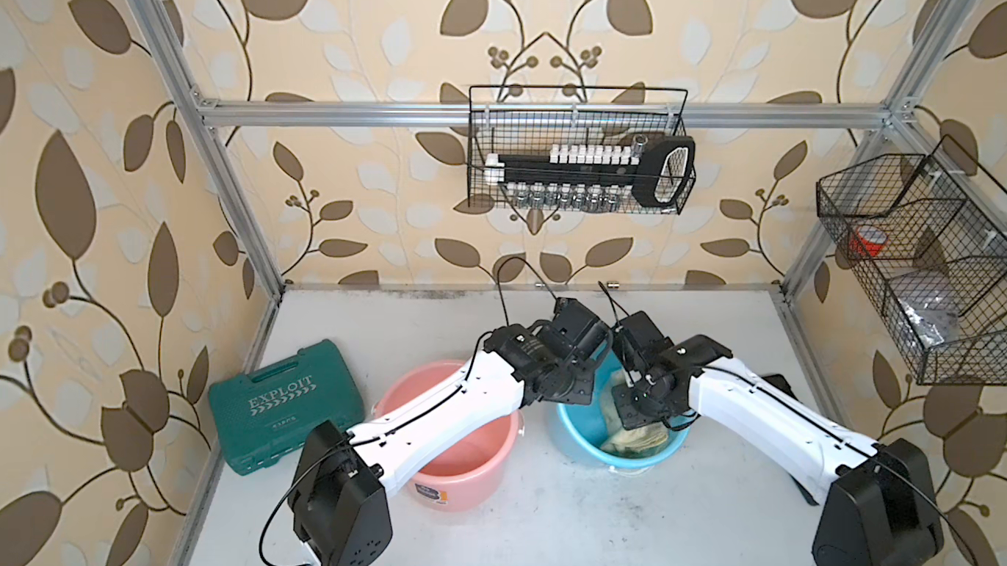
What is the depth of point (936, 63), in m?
0.853
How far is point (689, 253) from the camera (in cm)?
119.2
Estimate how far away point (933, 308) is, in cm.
75.1
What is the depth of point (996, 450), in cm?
75.0
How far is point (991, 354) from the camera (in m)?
0.722
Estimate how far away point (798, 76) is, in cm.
90.5
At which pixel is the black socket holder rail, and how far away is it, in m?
(598, 177), 0.871 m
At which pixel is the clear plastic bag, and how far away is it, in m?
(933, 315), 0.738 m
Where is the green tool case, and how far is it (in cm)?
(263, 415), 96.2 cm
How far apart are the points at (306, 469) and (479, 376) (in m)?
0.185
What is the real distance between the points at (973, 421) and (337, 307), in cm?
116.6
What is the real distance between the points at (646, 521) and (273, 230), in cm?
93.9
